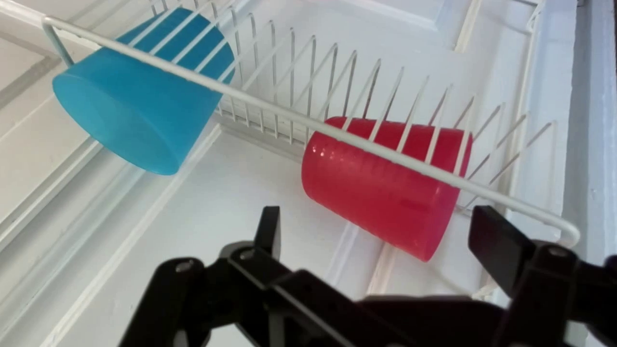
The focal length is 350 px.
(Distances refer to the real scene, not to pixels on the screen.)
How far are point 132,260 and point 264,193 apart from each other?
0.342 ft

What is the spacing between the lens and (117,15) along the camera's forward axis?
37.5 centimetres

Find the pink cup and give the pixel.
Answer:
[378, 193]

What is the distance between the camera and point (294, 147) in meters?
0.30

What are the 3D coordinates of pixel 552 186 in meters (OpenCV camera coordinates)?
(0.205, 0.009, 0.299)

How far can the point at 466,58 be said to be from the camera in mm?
386

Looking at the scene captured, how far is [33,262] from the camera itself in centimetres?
24.0

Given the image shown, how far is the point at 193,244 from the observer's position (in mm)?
255

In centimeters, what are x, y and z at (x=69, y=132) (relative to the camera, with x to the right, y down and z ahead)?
(-20.1, -3.6, 29.5)

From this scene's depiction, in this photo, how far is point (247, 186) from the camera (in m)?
0.28

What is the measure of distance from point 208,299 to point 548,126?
1.158 ft

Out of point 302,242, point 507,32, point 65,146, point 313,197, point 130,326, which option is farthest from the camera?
point 507,32

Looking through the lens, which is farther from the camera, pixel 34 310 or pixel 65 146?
pixel 65 146

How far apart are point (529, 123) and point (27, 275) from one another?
425mm

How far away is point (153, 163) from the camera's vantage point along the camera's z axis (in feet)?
0.70

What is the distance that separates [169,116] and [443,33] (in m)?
0.34

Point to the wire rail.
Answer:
(288, 114)

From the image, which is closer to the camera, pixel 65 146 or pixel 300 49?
pixel 65 146

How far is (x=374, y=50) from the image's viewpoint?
385mm
